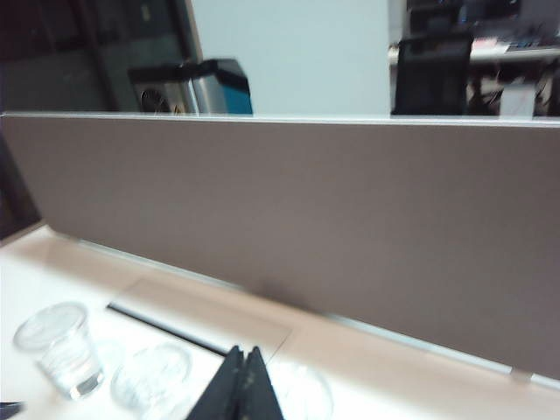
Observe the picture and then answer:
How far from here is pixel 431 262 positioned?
19.33 inches

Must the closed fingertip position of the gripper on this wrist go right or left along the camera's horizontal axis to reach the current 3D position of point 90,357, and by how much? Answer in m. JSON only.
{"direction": "left", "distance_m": 0.278}

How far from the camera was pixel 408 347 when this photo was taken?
1.951 feet

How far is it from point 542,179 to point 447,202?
0.301 ft

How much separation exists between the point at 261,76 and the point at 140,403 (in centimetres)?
164.8

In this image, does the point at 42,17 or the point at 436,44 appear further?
the point at 42,17

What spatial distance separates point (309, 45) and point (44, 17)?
217.7 centimetres

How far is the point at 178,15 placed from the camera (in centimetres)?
382.5

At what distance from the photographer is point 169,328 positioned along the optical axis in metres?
0.71

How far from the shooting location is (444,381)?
0.54 m

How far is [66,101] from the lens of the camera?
309.5cm

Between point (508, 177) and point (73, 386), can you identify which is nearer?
point (508, 177)

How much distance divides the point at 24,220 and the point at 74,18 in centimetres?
160.5

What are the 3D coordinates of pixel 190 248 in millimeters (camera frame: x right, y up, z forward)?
(-182, -76, 764)

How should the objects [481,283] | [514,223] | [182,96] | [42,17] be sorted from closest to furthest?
[514,223] → [481,283] → [182,96] → [42,17]

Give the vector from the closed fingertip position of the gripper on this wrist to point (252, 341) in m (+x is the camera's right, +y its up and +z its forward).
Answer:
(-0.044, -0.180, 0.556)

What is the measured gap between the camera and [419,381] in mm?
541

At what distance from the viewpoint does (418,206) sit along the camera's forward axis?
0.46 m

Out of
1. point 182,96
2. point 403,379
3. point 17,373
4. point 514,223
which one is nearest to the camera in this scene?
point 514,223

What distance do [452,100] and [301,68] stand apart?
1261mm

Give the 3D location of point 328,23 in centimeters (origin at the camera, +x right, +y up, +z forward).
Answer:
(20.7, 88.1, 189.8)

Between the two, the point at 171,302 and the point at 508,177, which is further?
the point at 171,302

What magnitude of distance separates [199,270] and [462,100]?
8.044ft

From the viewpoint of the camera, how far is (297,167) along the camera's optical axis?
1.726 feet

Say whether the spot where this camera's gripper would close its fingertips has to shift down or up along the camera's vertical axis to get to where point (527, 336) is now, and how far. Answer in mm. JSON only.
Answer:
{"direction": "down", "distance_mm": 114}

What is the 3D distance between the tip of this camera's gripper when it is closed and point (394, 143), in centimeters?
38.3

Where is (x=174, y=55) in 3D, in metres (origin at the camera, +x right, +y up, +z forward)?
(-1.061, 1.473, 3.841)
